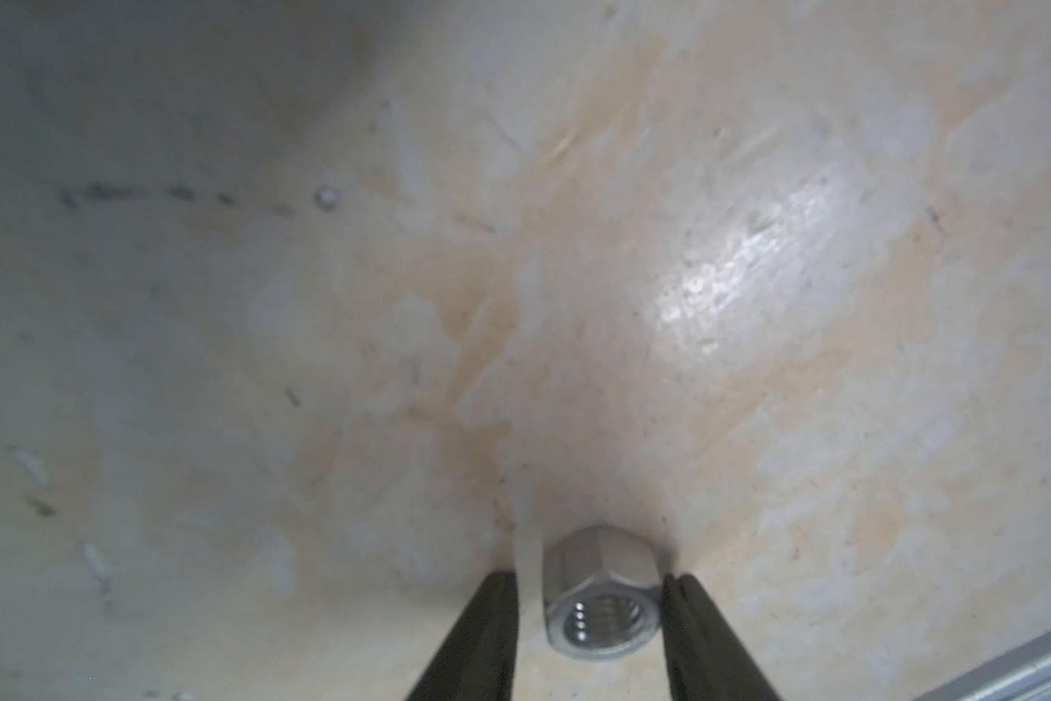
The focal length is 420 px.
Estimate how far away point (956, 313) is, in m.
0.08
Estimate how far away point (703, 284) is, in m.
0.07
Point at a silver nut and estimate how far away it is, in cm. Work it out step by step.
Pixel: (599, 566)
Edge pixels: (602, 526), (602, 659)
Size in the image = 659 - 526 = 133 px
True size ~ 2.6 cm
Distance from the camera = focal length * true size / size in the image = 420 * 2.6 / 133 = 8.2 cm
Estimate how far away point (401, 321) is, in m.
0.07
